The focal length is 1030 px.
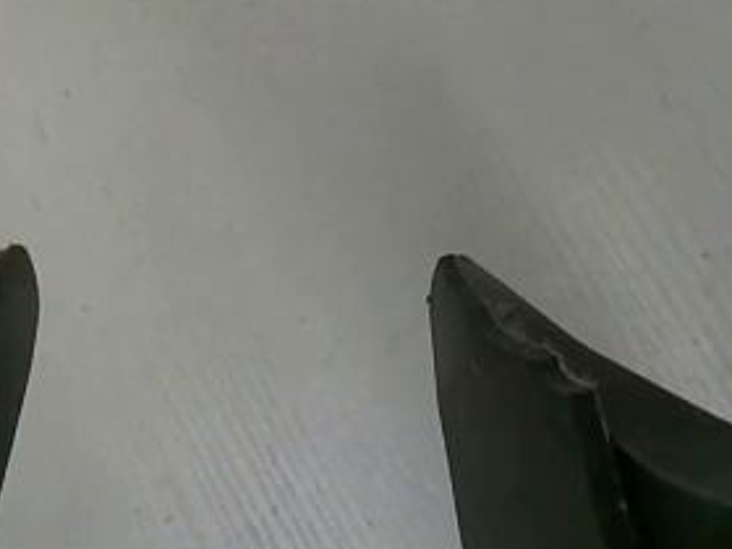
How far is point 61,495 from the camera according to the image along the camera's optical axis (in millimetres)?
323

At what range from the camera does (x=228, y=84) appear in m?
0.320

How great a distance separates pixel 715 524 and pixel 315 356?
251 millimetres

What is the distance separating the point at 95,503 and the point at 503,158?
6.44 inches

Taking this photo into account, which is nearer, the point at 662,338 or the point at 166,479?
the point at 662,338

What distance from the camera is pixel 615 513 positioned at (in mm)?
77

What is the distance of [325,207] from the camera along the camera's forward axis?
31.2 centimetres

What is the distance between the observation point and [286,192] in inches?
12.38

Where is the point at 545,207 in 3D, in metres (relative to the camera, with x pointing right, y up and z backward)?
(0.051, 0.020, -0.299)

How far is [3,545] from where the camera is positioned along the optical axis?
0.326 metres

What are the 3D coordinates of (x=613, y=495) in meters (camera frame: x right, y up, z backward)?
(0.018, -0.016, -0.078)

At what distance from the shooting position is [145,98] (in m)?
0.326

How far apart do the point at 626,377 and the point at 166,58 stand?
252mm

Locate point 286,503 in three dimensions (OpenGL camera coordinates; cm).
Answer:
(-2.4, -6.6, -30.9)

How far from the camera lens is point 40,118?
0.333 m

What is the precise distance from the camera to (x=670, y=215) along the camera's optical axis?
0.958 feet

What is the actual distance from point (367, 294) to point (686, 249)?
0.090 m

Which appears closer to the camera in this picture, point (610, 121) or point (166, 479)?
point (610, 121)

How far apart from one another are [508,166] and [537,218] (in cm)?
1.7

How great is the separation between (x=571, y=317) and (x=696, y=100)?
70 mm
